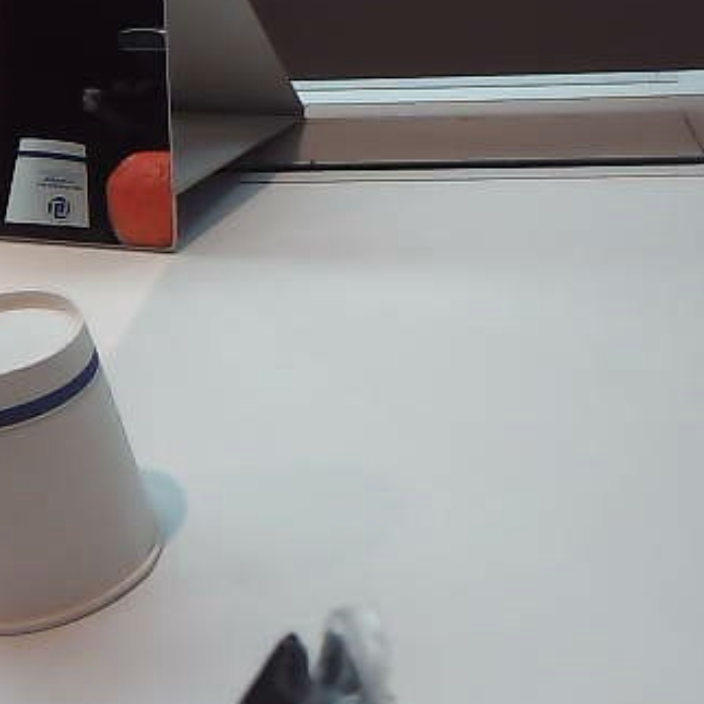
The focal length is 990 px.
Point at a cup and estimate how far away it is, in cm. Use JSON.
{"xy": [40, 528], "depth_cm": 29.6}
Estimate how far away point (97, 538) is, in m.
0.308
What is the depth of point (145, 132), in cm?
52.5
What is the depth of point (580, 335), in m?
0.443
